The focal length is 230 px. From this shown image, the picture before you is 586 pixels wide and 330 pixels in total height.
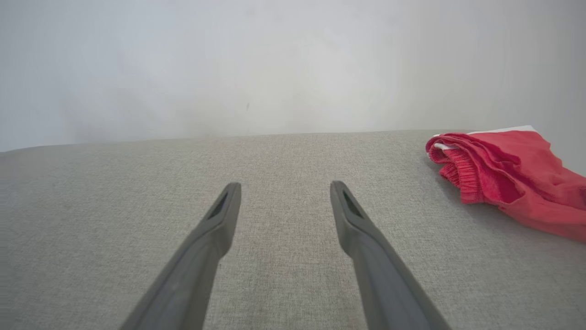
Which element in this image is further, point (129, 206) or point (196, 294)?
point (129, 206)

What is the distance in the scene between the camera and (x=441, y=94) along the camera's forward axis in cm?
46.7

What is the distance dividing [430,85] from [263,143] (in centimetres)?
37.5

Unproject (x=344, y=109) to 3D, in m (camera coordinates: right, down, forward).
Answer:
(0.114, -0.161, 0.503)

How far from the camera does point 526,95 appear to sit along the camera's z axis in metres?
0.45

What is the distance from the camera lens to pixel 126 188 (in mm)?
261

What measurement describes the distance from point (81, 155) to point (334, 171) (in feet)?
1.31

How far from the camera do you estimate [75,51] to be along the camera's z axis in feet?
1.56

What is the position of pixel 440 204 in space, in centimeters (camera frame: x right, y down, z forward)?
(14.3, 2.2, 21.6)

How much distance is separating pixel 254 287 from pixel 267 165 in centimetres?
15.8

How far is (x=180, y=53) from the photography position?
0.46 metres

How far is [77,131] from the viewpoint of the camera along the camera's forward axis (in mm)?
585

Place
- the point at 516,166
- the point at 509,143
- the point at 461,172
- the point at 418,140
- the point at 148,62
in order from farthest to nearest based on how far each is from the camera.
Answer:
the point at 148,62 > the point at 418,140 > the point at 509,143 > the point at 461,172 > the point at 516,166

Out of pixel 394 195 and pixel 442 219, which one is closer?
pixel 442 219

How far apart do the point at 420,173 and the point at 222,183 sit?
0.753ft

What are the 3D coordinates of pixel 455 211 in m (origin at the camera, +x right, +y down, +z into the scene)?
(0.152, 0.028, 0.207)

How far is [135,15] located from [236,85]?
0.23m

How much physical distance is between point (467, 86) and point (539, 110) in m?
0.18

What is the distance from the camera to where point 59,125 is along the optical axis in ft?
1.90

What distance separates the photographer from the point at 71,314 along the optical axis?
149 mm

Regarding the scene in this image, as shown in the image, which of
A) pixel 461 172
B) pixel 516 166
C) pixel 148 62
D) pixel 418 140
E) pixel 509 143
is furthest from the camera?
pixel 148 62

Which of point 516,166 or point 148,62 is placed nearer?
point 516,166

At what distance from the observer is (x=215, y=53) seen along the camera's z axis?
46.1 cm
